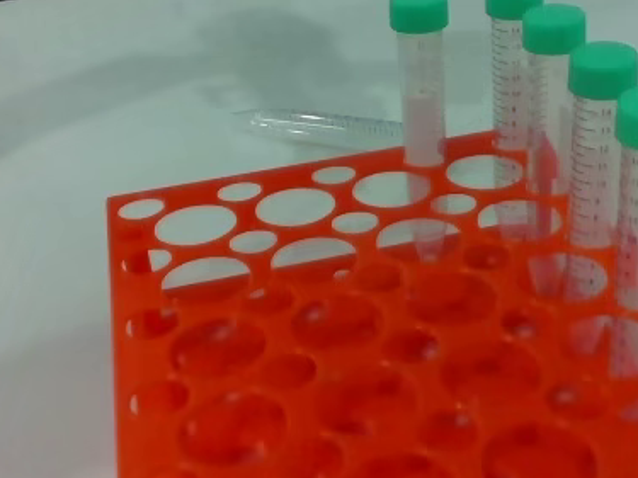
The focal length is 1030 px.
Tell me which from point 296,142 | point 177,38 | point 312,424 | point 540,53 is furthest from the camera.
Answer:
point 177,38

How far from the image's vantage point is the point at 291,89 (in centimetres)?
61.0

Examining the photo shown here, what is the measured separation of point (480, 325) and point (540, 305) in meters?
0.02

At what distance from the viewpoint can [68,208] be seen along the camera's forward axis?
0.51 metres

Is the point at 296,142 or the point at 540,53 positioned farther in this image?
the point at 296,142

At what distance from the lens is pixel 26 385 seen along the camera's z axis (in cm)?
40.3

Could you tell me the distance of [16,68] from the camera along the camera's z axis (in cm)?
66.3

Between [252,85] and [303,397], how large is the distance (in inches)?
14.17

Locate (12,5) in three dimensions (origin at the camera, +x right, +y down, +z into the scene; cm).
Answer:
(-22.2, -17.0, 76.2)

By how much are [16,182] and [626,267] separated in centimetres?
34.1

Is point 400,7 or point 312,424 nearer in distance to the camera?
point 312,424

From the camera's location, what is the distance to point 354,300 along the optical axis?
32.7 cm

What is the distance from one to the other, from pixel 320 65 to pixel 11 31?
0.752ft

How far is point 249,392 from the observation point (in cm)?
29.3

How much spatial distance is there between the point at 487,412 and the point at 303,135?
30.2 cm

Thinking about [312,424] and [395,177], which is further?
[395,177]

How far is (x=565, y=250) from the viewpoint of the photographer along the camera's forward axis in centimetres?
34.3

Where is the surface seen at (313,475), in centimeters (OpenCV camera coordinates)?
(-0.1, 6.2, 27.3)

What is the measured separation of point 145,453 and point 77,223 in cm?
24.1

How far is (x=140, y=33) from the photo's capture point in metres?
0.70

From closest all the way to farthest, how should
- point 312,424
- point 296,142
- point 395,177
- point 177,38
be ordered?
1. point 312,424
2. point 395,177
3. point 296,142
4. point 177,38

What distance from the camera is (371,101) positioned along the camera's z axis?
0.59 meters

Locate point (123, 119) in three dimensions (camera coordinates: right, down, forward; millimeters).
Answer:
(-111, -68, 591)
